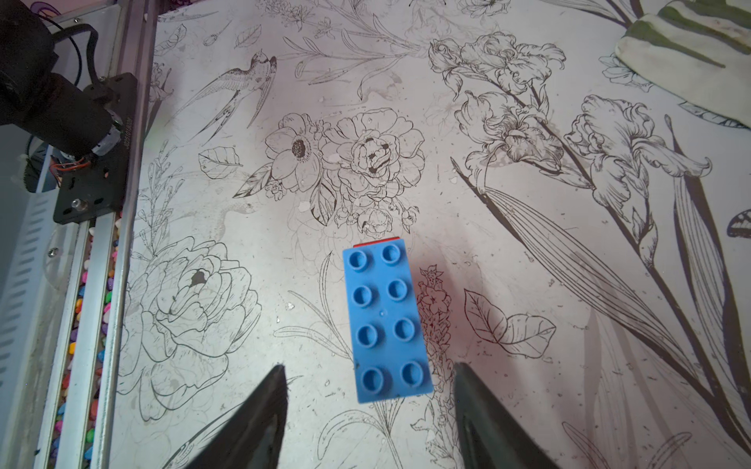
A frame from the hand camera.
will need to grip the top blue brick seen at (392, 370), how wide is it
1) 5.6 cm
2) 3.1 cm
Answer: 2)
